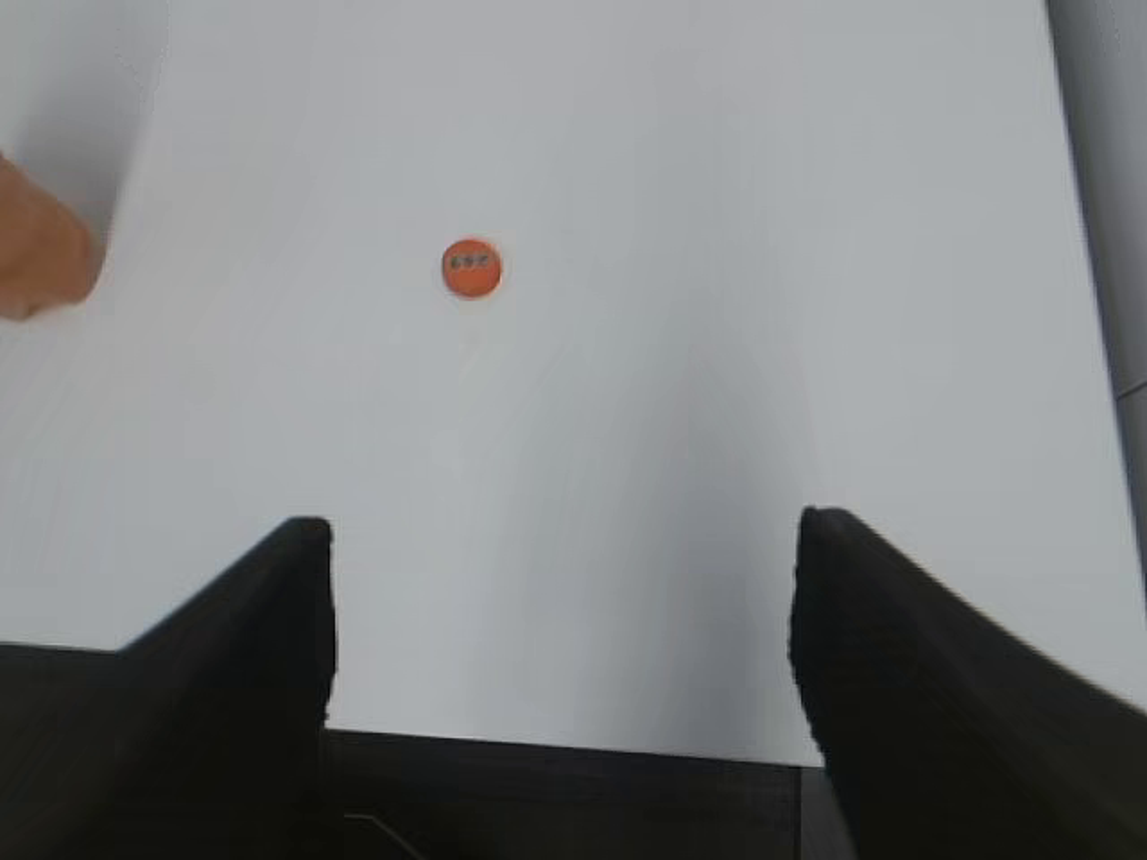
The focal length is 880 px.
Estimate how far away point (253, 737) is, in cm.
9.2
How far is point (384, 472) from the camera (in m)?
0.418
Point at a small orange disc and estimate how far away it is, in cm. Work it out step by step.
Position in the image: (468, 267)
Edge pixels: (441, 268), (502, 268)
Apparent size = 502 − 441 = 61 px
Real size ≈ 3.1 cm
Distance = focal length × real size ÷ apparent size = 880 × 3.1 ÷ 61 = 44.7 cm
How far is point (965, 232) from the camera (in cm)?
47.2
